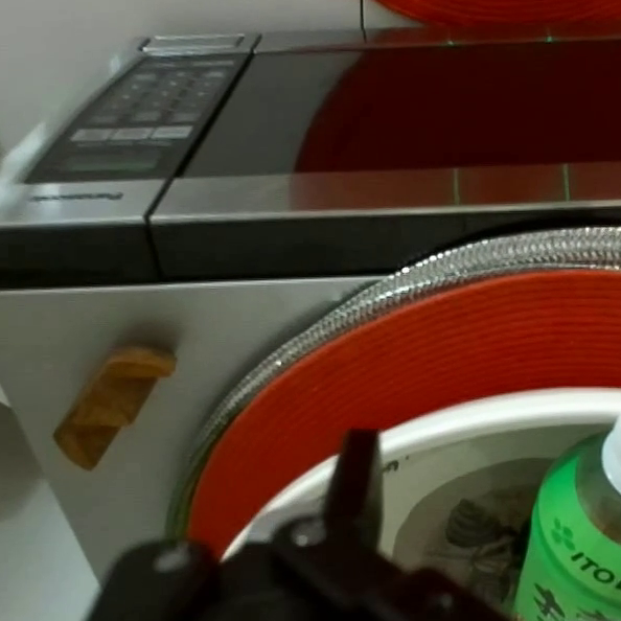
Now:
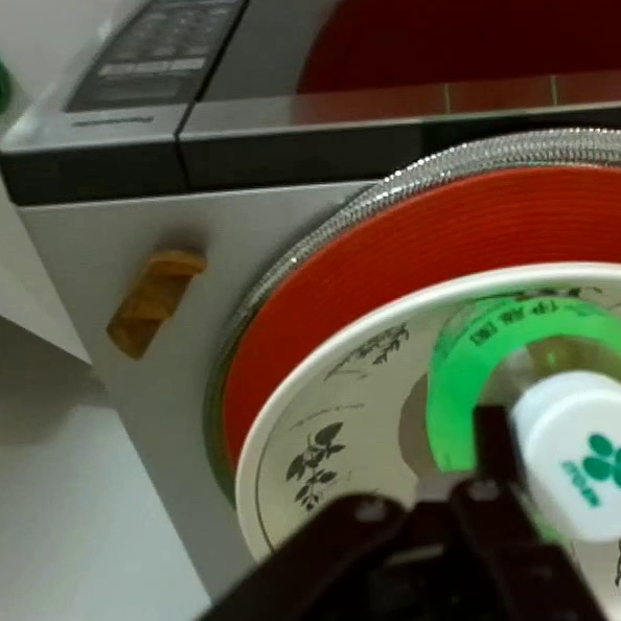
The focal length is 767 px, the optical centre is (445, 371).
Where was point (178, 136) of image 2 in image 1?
[148, 218]
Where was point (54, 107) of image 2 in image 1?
[12, 177]
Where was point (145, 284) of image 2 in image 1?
[101, 388]
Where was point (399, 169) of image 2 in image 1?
[407, 266]
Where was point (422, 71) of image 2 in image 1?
[437, 152]
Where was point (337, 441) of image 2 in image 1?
hidden
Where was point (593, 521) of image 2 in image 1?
out of view
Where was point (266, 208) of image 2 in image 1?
[248, 303]
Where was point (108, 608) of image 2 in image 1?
out of view
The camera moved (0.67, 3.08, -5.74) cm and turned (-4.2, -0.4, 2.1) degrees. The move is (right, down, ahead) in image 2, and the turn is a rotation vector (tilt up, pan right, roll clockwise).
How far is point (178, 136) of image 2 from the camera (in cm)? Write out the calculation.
In image 1: (148, 218)
Lens distortion: small
Corrected for the turn = (148, 218) rotated by (4.2, 0.4, -2.1) degrees = (143, 170)
Disparity in x = 143 - 178 = -35 px
Pixels from centre = 143 - 445 = -302 px
Depth = (focal length · move right - pixels from centre · move ahead) / disparity = (767 · 0.67 - (-302) · (-5.74)) / (-35) = (513.89 - 1733.48) / (-35) = -1219.59 / (-35) = 34.8 cm
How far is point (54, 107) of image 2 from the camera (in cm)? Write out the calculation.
In image 1: (12, 177)
Lens distortion: small
Corrected for the turn = (12, 177) rotated by (4.2, 0.4, -2.1) degrees = (2, 133)
Disparity in x = 2 - 54 = -52 px
Pixels from centre = 2 - 445 = -443 px
Depth = (focal length · move right - pixels from centre · move ahead) / disparity = (767 · 0.67 - (-443) · (-5.74)) / (-52) = (513.89 - 2542.82) / (-52) = -2028.93 / (-52) = 39.0 cm
